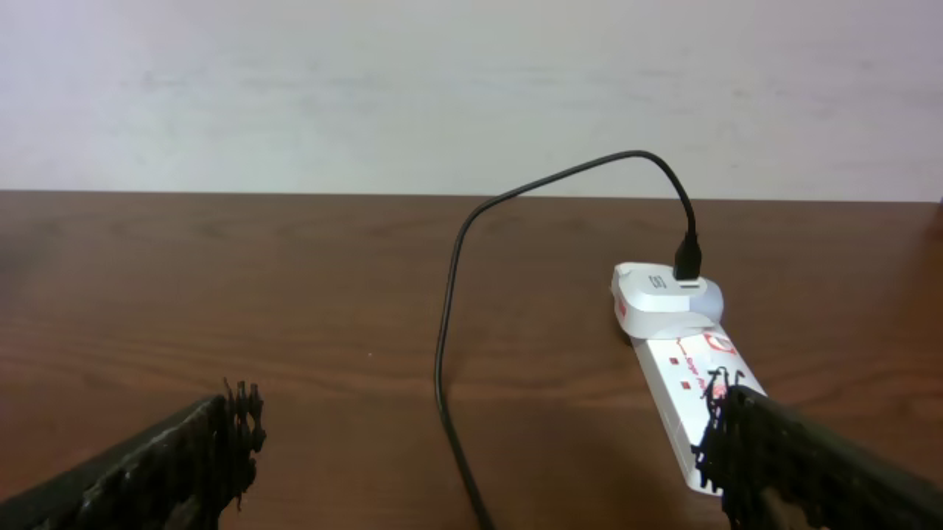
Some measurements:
Prompt: Where's the white adapter at 669,309 relative to the claw, left or right?
Response: Right

Prompt: How far forward is the white adapter at 669,309, measured from the fingertips along where the gripper points (centimetres)? A rough figure will do. Say it as you would aloud.
Response: Twenty-one centimetres

